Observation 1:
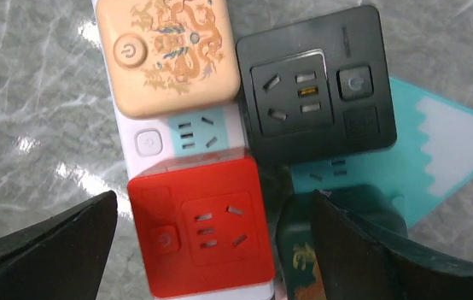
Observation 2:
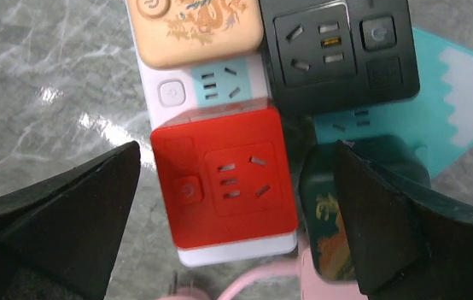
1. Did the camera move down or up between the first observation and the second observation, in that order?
down
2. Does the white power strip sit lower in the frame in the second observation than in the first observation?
no
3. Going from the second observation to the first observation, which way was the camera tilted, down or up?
up
